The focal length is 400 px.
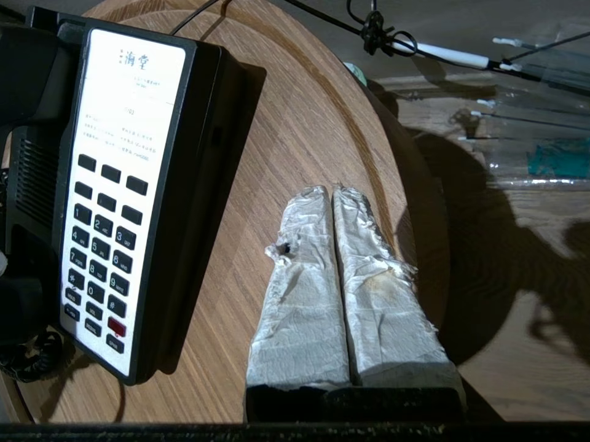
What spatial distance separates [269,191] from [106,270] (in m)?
0.109

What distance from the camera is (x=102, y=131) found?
220 millimetres

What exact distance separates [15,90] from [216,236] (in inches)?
5.35

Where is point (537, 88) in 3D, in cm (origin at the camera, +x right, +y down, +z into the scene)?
(32.6, -17.8, 52.3)

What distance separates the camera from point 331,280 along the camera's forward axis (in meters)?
0.088

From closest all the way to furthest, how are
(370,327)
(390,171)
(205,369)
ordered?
(370,327) → (390,171) → (205,369)

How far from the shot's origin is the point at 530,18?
448mm

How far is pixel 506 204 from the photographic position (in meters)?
0.672

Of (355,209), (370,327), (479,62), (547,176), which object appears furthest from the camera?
(547,176)

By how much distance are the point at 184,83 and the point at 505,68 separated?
0.466 metres

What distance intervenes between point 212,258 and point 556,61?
0.486m

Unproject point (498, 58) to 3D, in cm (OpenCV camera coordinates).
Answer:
(26.0, -20.9, 49.9)

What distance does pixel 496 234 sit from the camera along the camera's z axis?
0.683m

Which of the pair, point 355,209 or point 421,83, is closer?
point 355,209

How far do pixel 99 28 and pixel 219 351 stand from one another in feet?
0.658

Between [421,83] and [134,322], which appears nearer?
[134,322]

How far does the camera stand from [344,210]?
0.352 ft

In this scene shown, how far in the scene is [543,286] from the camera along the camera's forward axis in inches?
25.88

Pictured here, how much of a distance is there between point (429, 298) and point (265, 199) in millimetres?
107

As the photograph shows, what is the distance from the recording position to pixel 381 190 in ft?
0.650

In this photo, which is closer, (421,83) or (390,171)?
(390,171)

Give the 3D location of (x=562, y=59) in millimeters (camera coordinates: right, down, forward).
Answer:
(325, -197, 472)

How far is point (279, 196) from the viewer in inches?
8.99
